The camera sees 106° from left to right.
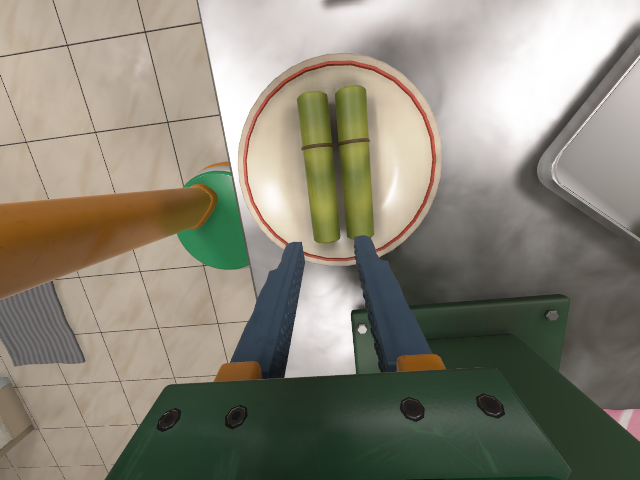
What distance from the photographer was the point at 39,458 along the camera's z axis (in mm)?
1484

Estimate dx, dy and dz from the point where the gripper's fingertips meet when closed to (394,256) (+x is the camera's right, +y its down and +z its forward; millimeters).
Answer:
(67, 9, 71)

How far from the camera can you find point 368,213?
0.198m

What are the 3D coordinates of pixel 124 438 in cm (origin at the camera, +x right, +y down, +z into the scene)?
(-113.3, 115.0, 140.7)

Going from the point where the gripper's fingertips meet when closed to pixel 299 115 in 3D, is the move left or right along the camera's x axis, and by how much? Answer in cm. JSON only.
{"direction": "left", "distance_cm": 2.2}

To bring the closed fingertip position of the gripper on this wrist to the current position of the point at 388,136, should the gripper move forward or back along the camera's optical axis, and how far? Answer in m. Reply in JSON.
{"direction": "forward", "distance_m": 0.039}

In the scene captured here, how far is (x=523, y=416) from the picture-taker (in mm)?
46

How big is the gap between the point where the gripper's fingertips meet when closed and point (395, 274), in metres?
0.107

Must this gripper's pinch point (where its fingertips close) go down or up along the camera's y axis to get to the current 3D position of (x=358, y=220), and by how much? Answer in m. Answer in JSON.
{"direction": "up", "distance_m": 0.023}

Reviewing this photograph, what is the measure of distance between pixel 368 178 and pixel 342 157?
0.026 m

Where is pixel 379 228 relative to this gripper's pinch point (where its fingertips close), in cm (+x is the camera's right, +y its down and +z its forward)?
(4.8, -1.7, 5.4)

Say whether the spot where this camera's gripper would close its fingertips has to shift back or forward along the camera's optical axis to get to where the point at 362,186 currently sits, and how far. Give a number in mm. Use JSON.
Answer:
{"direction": "forward", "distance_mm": 23}

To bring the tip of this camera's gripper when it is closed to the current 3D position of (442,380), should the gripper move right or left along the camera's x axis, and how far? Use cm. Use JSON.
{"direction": "right", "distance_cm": 2.1}

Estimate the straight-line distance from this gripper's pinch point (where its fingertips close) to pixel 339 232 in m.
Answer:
0.043

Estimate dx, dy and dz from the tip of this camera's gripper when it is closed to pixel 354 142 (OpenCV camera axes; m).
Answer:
(0.020, -0.080, 0.013)

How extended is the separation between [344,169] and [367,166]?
18 mm

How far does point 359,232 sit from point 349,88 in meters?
0.106

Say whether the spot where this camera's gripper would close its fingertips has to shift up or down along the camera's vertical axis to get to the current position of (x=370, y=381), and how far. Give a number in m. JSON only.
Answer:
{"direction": "down", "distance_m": 0.026}

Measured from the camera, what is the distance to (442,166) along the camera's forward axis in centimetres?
21.6

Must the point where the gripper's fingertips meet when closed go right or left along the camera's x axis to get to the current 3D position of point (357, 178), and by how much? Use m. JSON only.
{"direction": "right", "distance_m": 0.023}
